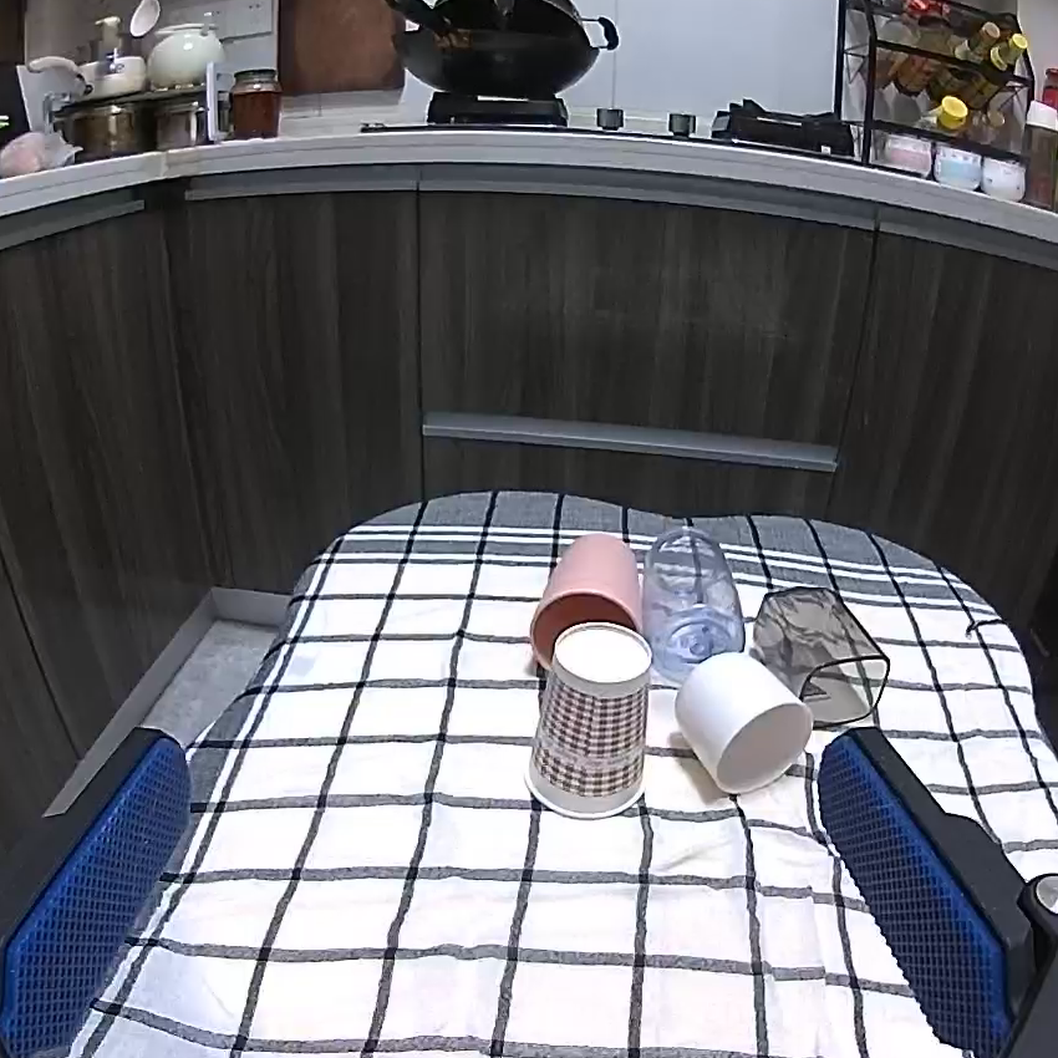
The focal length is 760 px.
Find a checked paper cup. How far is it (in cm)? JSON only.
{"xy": [585, 764], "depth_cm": 39.5}
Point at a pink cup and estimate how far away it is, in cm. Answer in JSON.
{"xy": [599, 585], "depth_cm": 49.2}
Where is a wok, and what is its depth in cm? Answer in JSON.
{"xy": [509, 62], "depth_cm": 100.6}
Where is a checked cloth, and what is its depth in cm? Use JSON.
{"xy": [461, 1029], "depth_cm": 28.5}
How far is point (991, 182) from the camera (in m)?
1.015
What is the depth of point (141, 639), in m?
1.050
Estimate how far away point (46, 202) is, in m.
0.693
